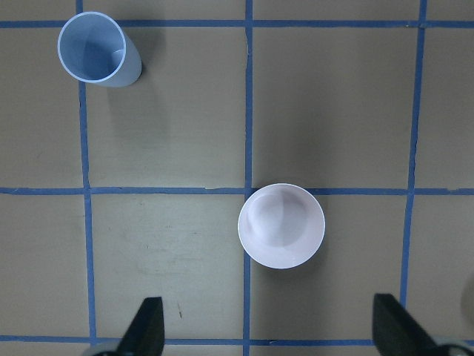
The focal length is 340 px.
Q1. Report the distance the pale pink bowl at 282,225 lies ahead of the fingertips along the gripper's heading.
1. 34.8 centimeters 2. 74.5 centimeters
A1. 1.

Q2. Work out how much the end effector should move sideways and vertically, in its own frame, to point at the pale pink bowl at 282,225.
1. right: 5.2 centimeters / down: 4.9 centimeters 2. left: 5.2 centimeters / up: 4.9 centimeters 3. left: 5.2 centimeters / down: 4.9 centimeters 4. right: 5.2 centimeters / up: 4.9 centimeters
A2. 1.

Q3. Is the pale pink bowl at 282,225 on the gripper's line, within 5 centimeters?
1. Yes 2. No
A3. 2.

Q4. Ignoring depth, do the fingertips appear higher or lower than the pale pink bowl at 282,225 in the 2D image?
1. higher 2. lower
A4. 2.

